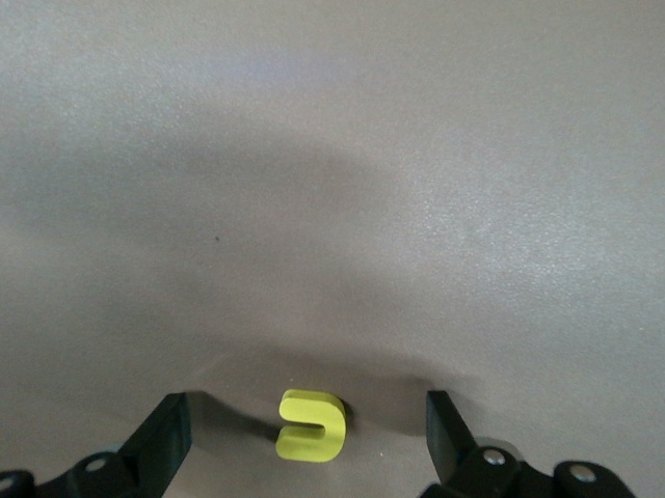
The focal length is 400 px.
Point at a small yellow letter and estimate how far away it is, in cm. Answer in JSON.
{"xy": [319, 445], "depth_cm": 14.2}
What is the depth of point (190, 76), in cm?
13.6
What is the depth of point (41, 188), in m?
0.140
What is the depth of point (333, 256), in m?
0.142
